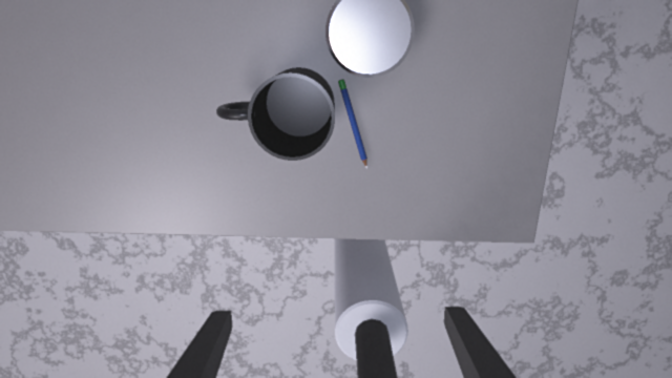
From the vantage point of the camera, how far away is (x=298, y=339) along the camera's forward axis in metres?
1.48

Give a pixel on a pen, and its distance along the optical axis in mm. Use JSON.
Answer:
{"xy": [353, 121], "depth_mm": 473}

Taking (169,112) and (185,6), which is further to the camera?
(169,112)

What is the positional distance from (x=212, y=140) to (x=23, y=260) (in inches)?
49.68

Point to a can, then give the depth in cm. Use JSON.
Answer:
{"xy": [370, 35], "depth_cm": 42.0}

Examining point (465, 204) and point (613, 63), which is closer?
point (465, 204)

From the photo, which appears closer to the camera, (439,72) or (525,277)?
(439,72)

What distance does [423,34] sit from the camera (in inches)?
17.85

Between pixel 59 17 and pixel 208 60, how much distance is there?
0.15m

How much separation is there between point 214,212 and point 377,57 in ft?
0.83

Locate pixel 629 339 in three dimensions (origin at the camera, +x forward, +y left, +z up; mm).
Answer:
(1491, -986, -506)

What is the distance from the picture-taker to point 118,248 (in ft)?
4.51

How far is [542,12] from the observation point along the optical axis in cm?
44.8

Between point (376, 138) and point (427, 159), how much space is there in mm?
63

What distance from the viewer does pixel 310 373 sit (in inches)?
60.05

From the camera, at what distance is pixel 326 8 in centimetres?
44.5

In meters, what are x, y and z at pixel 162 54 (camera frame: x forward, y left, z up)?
(0.458, 0.179, 0.139)

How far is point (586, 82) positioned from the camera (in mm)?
1228

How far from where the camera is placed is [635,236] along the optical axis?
1.37 meters

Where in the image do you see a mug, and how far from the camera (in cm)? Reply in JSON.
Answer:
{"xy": [288, 113], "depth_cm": 47.4}
